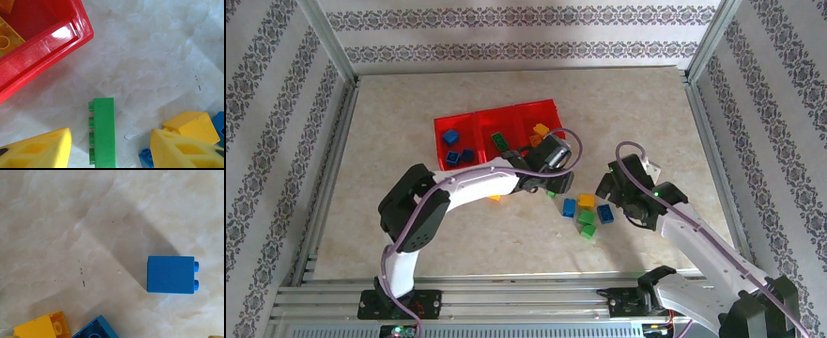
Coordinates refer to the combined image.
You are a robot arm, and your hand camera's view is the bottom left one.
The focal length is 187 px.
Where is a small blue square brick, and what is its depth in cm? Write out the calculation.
Location: (171, 274)
Opposite edges: (147, 274), (194, 275)
Size in pixels = sqrt((194 - 147)^2 + (275 - 274)^2) = 47 px
Real size ≈ 3.9 cm
Distance = focal length * real size / size in pixels = 187 * 3.9 / 47 = 15.5 cm
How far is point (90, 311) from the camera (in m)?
0.20
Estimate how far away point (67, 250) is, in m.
0.21
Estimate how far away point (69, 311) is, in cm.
20.1
